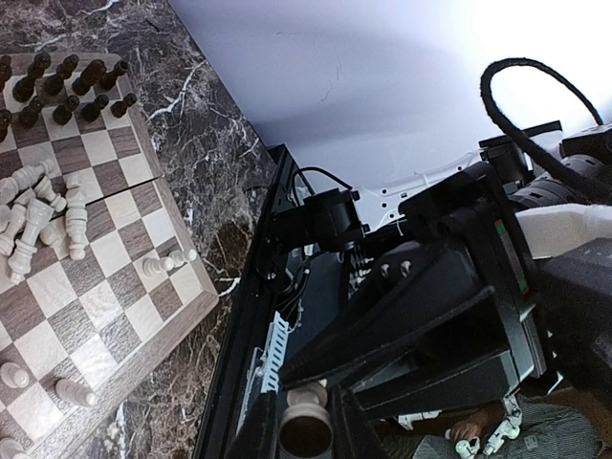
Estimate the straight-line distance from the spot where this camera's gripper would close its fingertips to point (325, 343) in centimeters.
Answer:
2.4

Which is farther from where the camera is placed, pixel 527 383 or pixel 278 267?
pixel 278 267

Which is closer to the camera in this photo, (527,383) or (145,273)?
(527,383)

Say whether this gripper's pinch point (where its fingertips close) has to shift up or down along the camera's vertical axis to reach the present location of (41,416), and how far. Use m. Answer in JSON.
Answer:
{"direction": "down", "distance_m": 0.065}

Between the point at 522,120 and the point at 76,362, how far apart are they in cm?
77.2

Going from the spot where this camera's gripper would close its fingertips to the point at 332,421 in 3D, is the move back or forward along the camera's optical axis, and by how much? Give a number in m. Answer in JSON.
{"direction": "back", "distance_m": 0.018}

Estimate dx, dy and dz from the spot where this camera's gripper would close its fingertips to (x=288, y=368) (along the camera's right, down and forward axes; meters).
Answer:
(-0.006, -0.005, 0.018)

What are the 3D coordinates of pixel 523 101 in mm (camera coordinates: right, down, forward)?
(443, -253, 504)

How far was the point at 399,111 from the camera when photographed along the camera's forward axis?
0.576 metres

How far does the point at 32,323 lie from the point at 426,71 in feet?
2.083

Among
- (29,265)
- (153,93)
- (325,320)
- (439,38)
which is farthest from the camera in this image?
(325,320)

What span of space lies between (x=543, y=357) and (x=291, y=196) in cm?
53.5

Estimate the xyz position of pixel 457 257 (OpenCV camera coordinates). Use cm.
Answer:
(5.4, 0.9, 10.2)

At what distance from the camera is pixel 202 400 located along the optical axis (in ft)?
0.994

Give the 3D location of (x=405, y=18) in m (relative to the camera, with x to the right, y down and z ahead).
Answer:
(0.180, -0.353, 0.448)

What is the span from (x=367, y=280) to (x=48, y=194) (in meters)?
0.213

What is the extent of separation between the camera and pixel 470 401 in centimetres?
9.5

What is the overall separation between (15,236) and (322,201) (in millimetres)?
368

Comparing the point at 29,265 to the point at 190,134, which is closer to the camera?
the point at 29,265

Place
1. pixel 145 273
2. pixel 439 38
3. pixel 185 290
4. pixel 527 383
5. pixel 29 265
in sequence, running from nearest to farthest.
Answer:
1. pixel 527 383
2. pixel 29 265
3. pixel 145 273
4. pixel 185 290
5. pixel 439 38

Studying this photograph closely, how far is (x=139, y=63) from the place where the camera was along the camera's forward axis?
13.06 inches

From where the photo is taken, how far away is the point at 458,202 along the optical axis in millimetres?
112

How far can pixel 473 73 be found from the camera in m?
0.491

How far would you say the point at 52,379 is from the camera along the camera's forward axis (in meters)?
0.159

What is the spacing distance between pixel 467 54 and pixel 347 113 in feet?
0.835

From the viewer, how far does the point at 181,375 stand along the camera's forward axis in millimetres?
290

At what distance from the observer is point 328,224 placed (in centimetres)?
45.0
